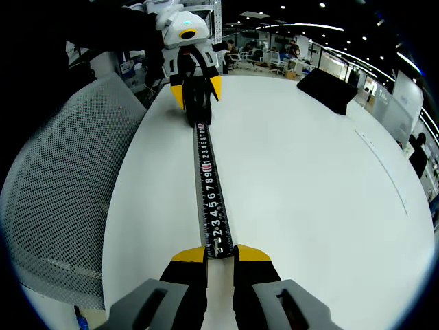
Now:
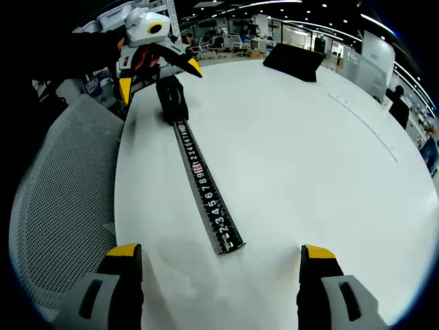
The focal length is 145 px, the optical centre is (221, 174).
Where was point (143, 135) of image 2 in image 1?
[162, 127]
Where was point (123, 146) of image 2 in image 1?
[139, 133]
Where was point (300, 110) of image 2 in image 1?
[324, 141]
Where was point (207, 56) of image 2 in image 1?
[244, 66]
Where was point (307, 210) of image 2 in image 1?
[307, 246]
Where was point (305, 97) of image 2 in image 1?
[332, 129]
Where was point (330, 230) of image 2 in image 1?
[324, 272]
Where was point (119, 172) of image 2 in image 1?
[128, 158]
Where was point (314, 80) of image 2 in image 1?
[344, 114]
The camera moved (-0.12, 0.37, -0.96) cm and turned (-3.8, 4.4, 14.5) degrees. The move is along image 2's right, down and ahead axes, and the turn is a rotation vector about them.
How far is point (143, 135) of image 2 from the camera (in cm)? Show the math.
In image 1: (162, 127)
Lens distortion: too large to triangulate
Depth ≈ 25.3 cm
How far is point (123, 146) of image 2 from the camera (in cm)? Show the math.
In image 1: (139, 133)
Lens distortion: too large to triangulate
Depth ≈ 24.5 cm
